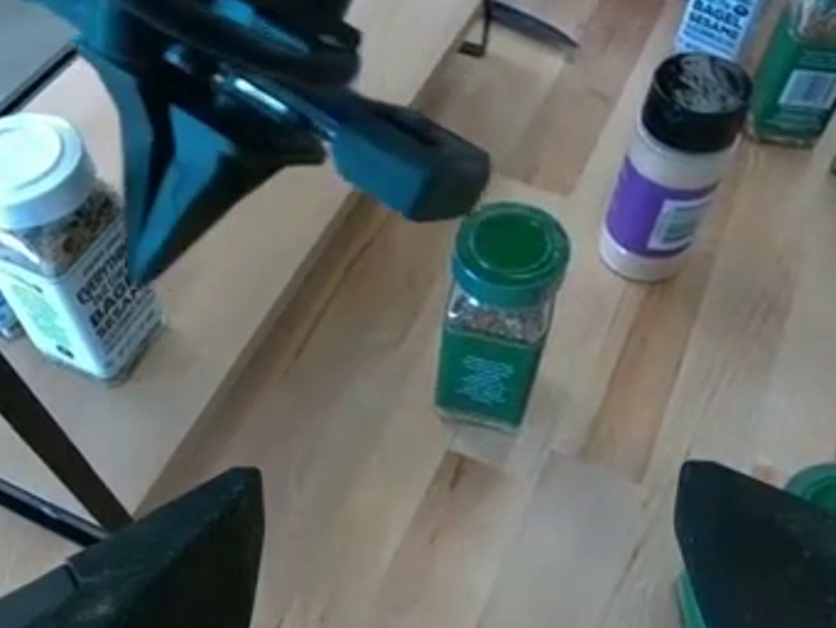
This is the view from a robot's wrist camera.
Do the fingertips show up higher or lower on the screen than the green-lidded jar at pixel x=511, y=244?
lower
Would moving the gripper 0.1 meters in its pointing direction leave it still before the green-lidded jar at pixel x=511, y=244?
yes
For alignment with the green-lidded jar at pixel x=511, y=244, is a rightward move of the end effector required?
yes
